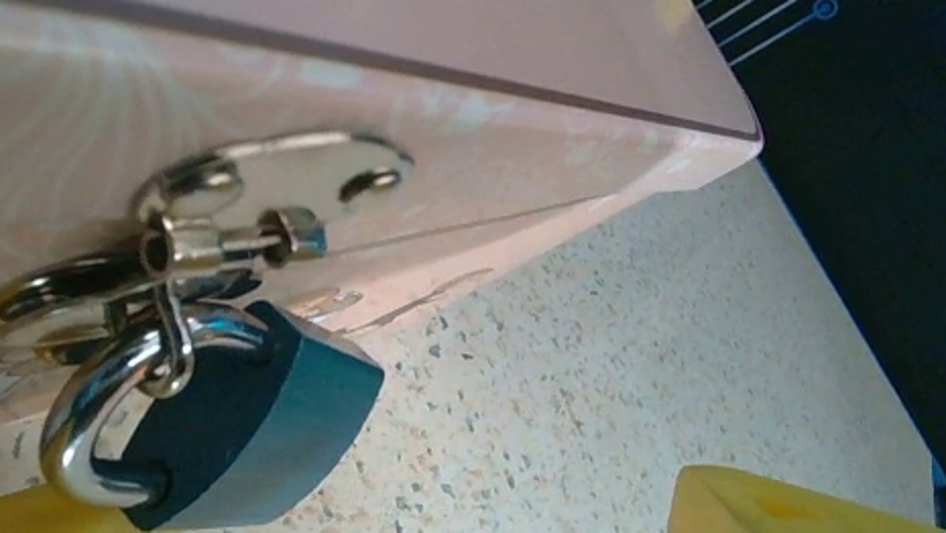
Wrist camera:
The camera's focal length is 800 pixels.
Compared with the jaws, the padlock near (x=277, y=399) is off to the left.
